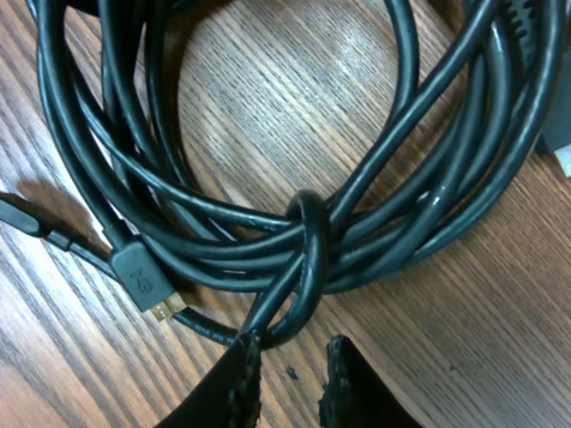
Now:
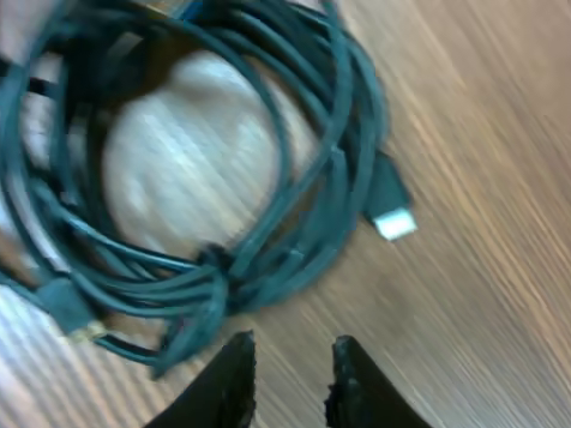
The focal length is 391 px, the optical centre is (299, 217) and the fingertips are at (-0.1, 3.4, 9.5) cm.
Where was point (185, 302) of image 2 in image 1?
[275, 271]
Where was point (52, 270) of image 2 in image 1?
[127, 234]
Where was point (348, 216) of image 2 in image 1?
[516, 132]
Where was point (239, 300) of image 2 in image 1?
[347, 268]
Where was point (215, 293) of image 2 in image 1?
[307, 257]
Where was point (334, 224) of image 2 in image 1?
[494, 151]
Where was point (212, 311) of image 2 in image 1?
[303, 281]
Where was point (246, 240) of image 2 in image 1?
[353, 178]
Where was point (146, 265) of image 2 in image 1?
[226, 223]
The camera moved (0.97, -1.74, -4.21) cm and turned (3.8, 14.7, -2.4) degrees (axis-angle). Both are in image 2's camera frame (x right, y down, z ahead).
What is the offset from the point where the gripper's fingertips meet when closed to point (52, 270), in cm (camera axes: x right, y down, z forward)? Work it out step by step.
Same point in image 1: (127, 234)
Lens distortion: small
Without the rotation = (127, 234) rotated by (-3.8, -14.7, 2.4) degrees = (-14, 254)
Parallax in x = -14 - 52 = -66 px
Pixels from centre = -14 - 299 = -313 px
Depth = (focal length · move right - pixels from centre · move ahead) / parallax = (391 · 0.97 - (-313) · (-4.21)) / (-66) = (379.27 - 1317.73) / (-66) = -938.46 / (-66) = 14.2 cm
Right of the camera ≈ -9.1 cm
Down from the camera ≈ 2.0 cm
From the fingertips = (right, down, depth) - fingertips = (-9.1, 2.0, 14.2) - (-0.1, 3.4, 9.5) = (-9.0, -1.4, 4.7) cm
Between the fingers? no
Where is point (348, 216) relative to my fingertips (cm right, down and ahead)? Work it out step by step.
Same point in image 1: (516, 132)
Lens distortion: small
Without the rotation = (516, 132) rotated by (-3.8, -14.7, 2.4) degrees = (400, 172)
Parallax in x = 400 - 348 = 52 px
Pixels from centre = 400 - 299 = 101 px
Depth = (focal length · move right - pixels from centre · move ahead) / parallax = (391 · 0.97 - 101 · (-4.21)) / 52 = (379.27 - (-425.21)) / 52 = 804.48 / 52 = 15.5 cm
Right of the camera = (x - centre x) · depth / focal length = (348 - 299) · 15.5 / 391 = 1.9 cm
Down from the camera = (y - centre y) · depth / focal length = (216 - 217) · 15.5 / 391 = 0.0 cm
From the fingertips = (right, down, depth) - fingertips = (1.9, 0.0, 15.5) - (-0.1, 3.4, 9.5) = (2.0, -3.4, 6.0) cm
Between the fingers? no
